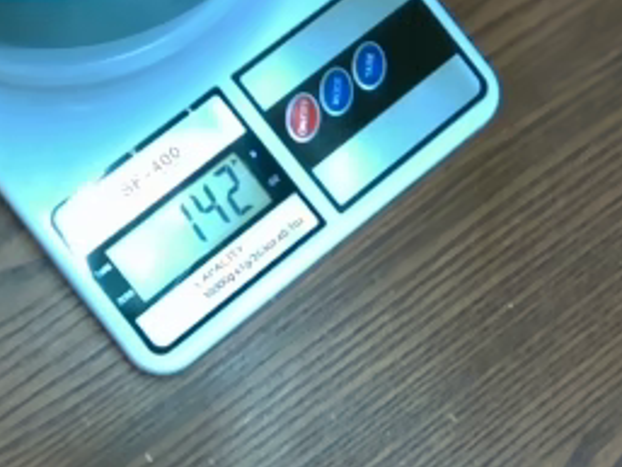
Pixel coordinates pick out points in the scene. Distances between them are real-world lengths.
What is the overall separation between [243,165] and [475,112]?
0.263 feet

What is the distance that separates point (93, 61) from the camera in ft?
0.748

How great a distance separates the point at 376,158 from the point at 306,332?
0.198 feet

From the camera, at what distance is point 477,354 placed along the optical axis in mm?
270

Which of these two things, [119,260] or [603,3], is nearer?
[119,260]

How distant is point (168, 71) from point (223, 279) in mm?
68

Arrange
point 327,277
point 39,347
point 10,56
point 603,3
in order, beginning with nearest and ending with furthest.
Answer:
point 10,56, point 39,347, point 327,277, point 603,3

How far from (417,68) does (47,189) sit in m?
0.126

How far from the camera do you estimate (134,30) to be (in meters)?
0.215

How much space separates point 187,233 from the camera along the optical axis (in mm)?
241

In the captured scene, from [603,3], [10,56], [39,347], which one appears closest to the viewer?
[10,56]

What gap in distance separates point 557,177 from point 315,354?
105 millimetres

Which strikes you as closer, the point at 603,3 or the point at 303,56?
the point at 303,56

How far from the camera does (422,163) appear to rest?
0.871 feet

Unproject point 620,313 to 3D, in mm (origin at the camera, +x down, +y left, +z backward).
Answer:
(27, -101, -283)

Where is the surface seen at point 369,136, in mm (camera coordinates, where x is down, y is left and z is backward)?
(-31, -17, -261)

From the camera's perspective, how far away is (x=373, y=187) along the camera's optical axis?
0.852ft

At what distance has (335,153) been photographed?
0.258 meters

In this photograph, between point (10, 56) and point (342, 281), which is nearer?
point (10, 56)

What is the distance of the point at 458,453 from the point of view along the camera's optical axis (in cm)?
26.0

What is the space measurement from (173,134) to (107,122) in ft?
0.068

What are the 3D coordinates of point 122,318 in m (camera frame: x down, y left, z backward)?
(0.025, 0.057, -0.231)

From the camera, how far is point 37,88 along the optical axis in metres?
0.234
